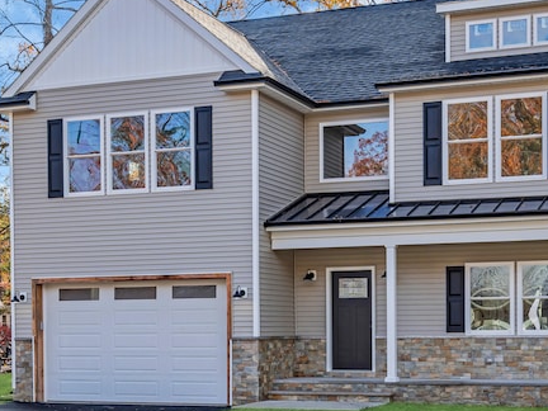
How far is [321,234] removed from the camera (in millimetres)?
17807

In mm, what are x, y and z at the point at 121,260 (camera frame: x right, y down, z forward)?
(-2832, 1023, 18588)

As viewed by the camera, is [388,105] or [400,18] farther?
[400,18]

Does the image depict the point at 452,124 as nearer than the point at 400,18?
Yes

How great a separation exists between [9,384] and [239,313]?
891 cm

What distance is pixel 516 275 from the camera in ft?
57.3

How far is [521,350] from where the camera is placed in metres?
17.2

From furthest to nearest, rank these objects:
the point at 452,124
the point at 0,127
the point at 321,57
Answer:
1. the point at 0,127
2. the point at 321,57
3. the point at 452,124

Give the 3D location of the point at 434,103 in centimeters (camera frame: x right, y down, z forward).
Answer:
(289, -184, 1791)

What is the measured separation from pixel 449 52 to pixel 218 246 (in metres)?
5.88

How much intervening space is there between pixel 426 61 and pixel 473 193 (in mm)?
3402

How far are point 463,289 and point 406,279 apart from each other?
1.08 meters

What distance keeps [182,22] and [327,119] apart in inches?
137

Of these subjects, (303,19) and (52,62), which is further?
(303,19)

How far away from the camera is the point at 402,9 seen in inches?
891

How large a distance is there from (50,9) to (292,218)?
1604cm

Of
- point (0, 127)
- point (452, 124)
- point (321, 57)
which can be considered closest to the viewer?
point (452, 124)

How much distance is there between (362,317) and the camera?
18.7 meters

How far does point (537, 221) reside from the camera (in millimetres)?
16297

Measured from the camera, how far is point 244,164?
17.7m

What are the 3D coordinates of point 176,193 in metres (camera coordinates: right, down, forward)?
(-1.76, -0.22, 18.20)

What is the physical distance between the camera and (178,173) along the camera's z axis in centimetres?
1831

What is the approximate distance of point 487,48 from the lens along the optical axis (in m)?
18.8
